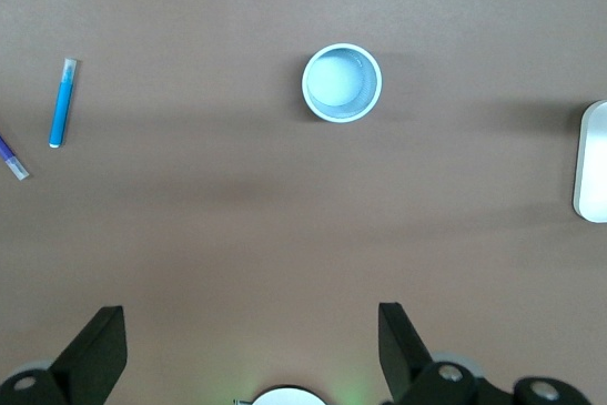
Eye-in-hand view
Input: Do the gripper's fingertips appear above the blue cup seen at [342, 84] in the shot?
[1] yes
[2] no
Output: [2] no
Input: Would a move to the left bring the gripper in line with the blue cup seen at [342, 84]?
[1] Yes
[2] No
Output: [2] No
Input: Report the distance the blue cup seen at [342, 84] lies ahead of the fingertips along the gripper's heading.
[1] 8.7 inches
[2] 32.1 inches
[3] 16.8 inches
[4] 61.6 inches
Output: [3] 16.8 inches
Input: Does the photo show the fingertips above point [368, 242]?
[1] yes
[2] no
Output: [2] no
